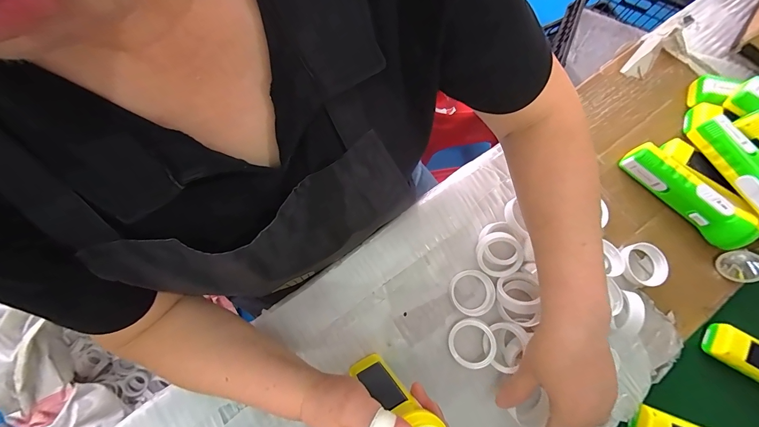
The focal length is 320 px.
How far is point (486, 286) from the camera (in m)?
0.391
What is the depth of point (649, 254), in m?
0.401
